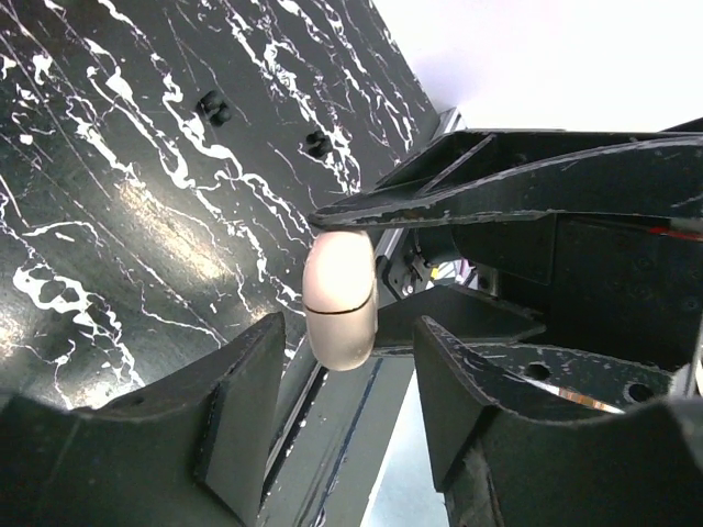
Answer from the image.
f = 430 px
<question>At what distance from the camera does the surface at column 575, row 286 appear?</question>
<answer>about 16.2 centimetres</answer>
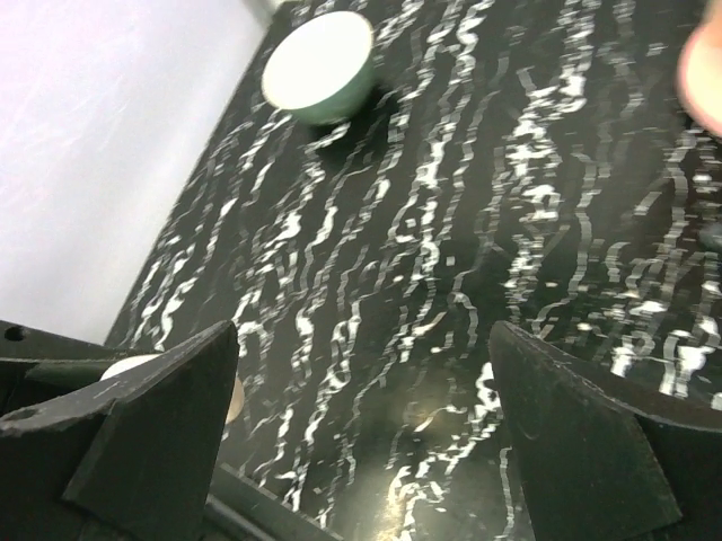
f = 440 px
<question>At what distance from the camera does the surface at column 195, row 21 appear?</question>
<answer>about 69.3 centimetres</answer>
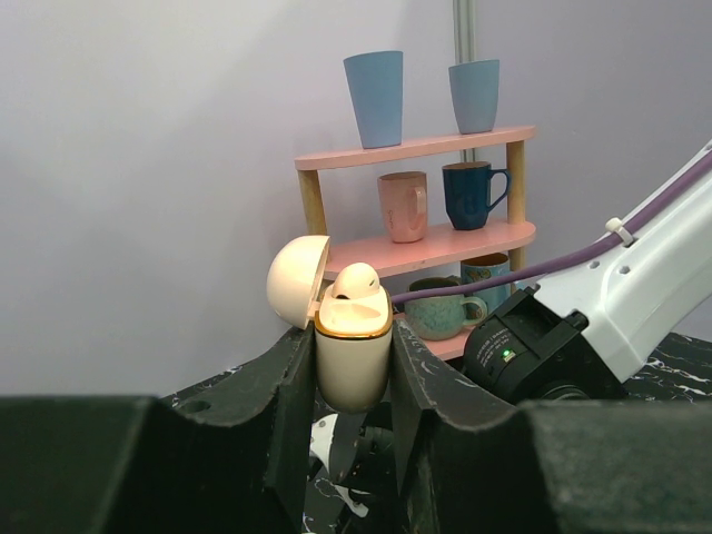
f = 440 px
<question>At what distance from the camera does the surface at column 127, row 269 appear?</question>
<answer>about 66.6 centimetres</answer>
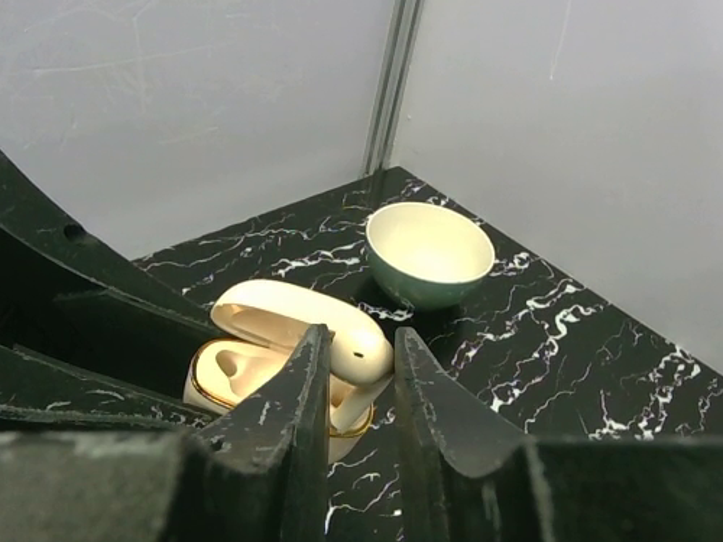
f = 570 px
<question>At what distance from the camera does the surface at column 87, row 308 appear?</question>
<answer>about 16.4 centimetres</answer>
